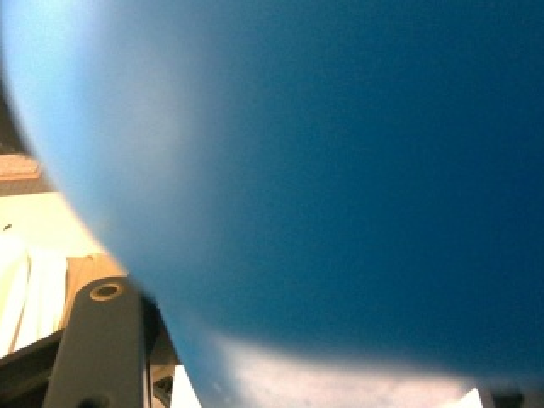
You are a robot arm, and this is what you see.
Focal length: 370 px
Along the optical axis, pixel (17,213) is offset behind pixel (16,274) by 84.7 centimetres.
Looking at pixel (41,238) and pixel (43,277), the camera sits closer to pixel (43,277).
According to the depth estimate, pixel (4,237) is 40.6 centimetres from the camera.
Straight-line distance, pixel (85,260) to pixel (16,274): 7.3 centimetres.
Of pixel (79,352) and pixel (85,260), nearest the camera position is pixel (79,352).
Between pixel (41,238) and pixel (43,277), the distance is 89.9 centimetres.
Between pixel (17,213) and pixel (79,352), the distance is 142.4 centimetres.
